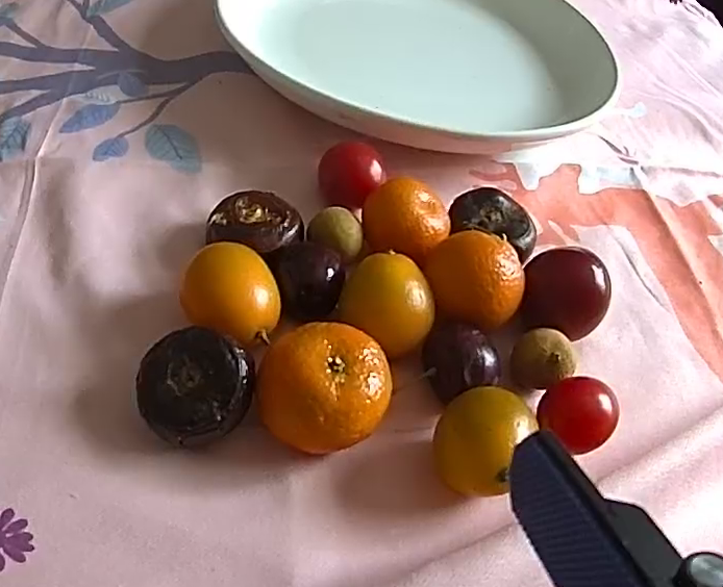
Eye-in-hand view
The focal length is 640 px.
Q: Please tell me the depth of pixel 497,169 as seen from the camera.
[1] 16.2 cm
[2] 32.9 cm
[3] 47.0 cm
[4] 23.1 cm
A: 2
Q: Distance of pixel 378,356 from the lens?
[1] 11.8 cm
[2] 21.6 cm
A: 2
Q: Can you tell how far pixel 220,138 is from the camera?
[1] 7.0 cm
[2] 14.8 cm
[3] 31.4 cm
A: 3
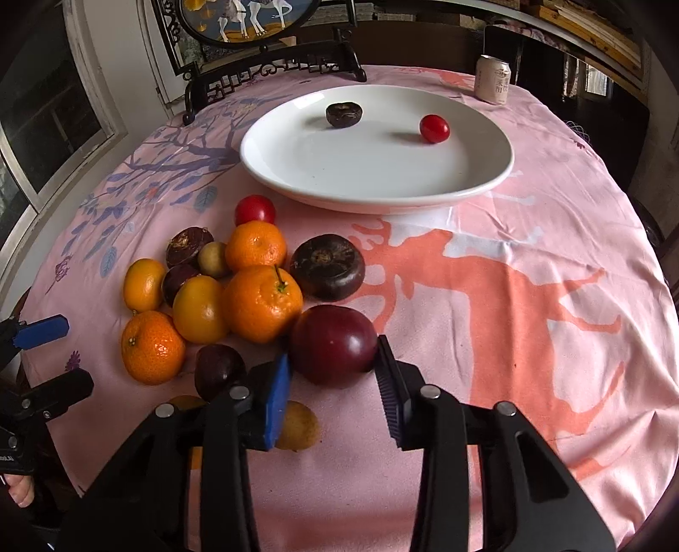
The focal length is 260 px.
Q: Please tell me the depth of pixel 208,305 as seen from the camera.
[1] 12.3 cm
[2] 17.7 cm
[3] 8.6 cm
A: 1
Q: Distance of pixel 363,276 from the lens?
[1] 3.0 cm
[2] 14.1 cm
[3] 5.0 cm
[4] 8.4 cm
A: 2
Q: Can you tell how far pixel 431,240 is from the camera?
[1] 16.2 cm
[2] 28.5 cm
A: 1
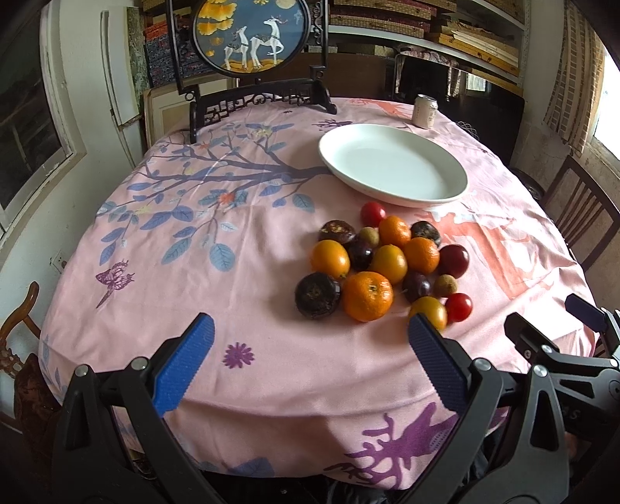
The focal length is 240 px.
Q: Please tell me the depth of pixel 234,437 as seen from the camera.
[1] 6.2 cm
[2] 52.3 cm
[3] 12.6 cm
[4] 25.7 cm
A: 3
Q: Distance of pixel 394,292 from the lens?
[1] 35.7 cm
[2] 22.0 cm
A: 2
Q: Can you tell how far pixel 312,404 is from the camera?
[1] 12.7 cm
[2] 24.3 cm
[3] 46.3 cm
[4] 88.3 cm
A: 1
